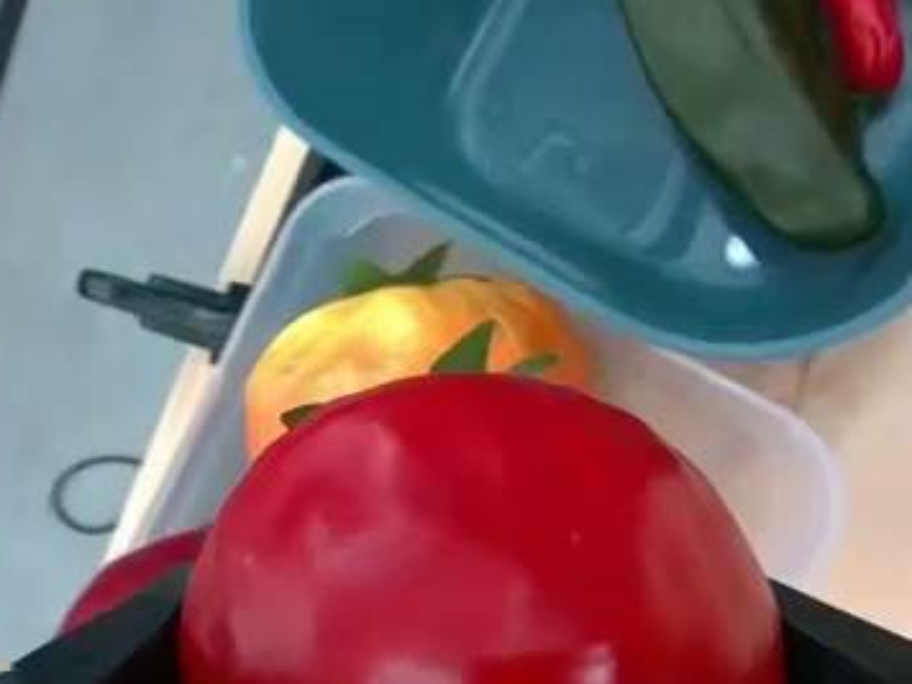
### Looking at the picture, would you say the teal bin @ (587, 213) is left or right of the orange-yellow tomato @ (418, 342)?
Right

### With the teal bin @ (587, 213) as the destination, does the red tomato @ (485, 646) travel closer to the camera or farther from the camera?
Farther

### Depth relative to the camera, the orange-yellow tomato @ (418, 342) vs the red tomato @ (485, 646): closer or farther?
Farther

### In the wrist camera image, which vertical direction is the teal bin @ (587, 213) from the red tomato @ (485, 646)? Reply with down or up.
Up

